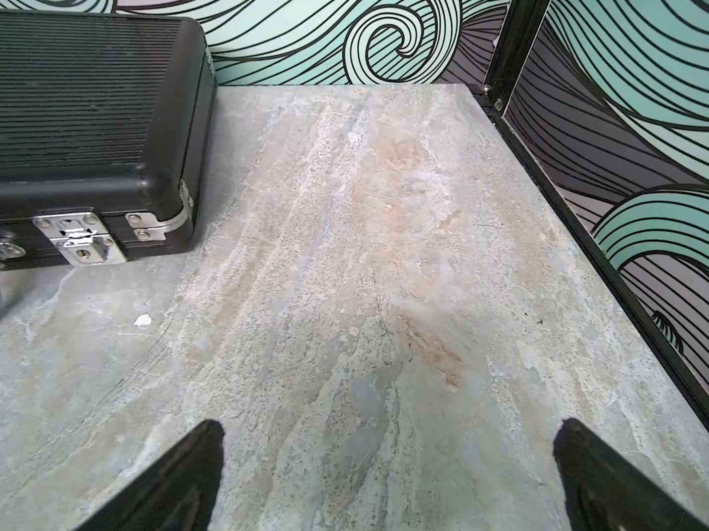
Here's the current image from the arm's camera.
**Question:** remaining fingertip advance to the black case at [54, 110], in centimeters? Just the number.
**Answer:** 14.7

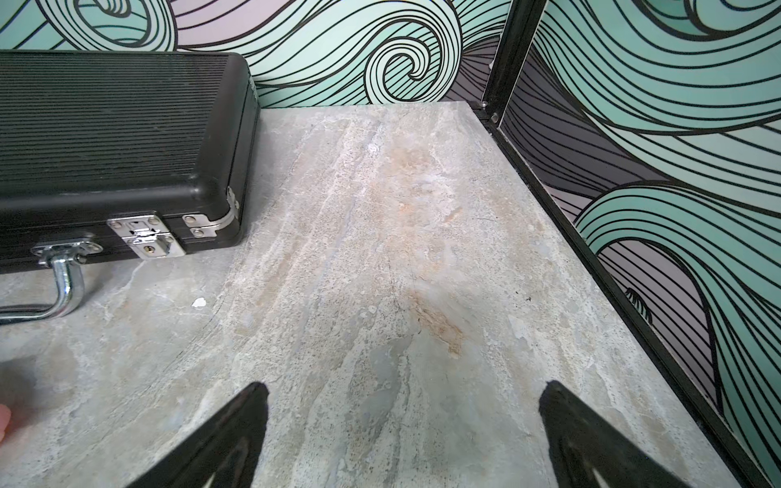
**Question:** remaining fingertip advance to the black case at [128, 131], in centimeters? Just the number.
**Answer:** 14.9

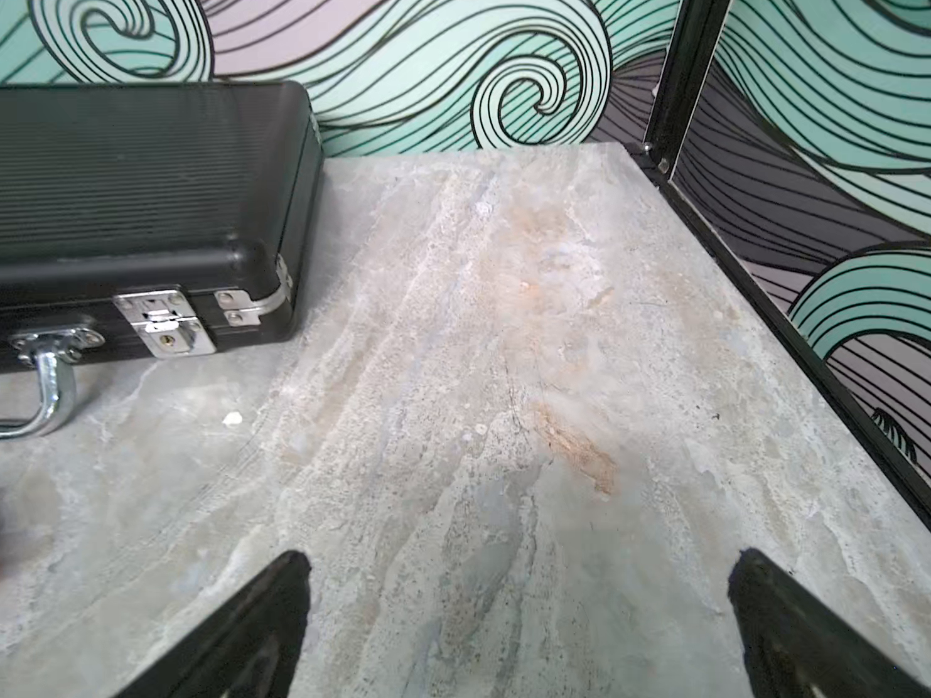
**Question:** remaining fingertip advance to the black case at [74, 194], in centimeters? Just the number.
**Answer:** 15.0

